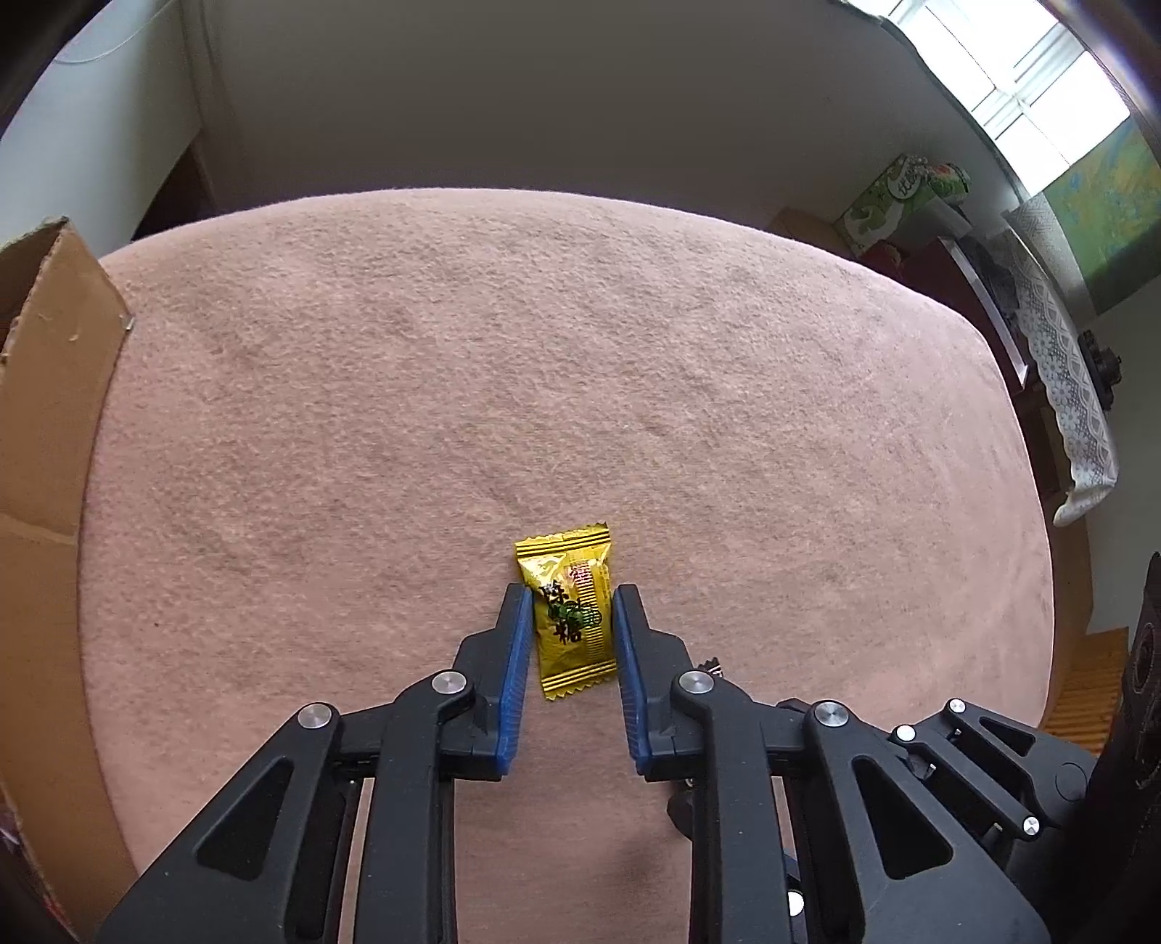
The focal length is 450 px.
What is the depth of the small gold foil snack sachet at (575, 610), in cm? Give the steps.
Physical span ~ 4.6 cm
Endpoints: (560, 533), (590, 685)
Apparent span = sqrt((590 - 560)**2 + (685 - 533)**2) = 155 px
Distance = focal length * physical span / apparent span = 450 * 4.6 / 155 = 13.4 cm
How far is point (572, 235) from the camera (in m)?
0.165
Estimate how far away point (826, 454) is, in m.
0.170
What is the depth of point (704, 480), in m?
0.150
